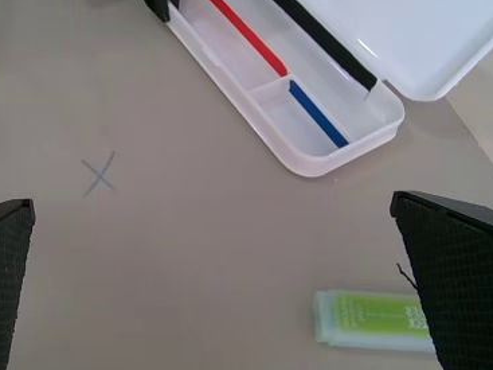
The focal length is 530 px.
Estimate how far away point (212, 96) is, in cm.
34.2
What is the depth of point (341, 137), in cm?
32.6
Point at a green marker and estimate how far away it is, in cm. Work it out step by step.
Location: (352, 319)
Opposite edges: (372, 347), (376, 293)
Span in the image = sqrt((376 - 372)**2 + (347 - 293)**2) = 54 px
True span ~ 2.6 cm
Distance = focal length * true span / span in the image = 530 * 2.6 / 54 = 25.5 cm
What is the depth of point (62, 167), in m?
0.301
